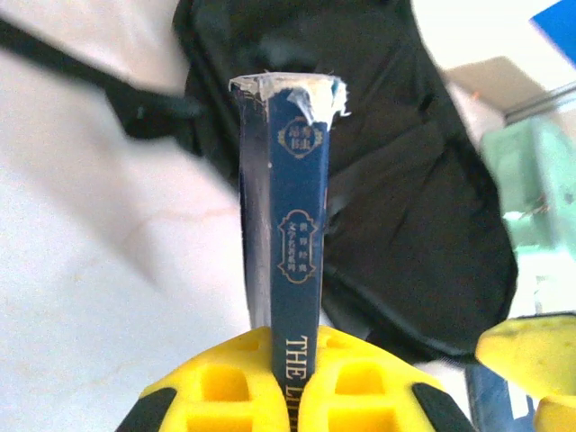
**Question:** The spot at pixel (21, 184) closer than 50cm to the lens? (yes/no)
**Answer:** yes

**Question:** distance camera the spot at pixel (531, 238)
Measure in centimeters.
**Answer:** 54.6cm

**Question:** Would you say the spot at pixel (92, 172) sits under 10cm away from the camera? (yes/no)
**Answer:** no

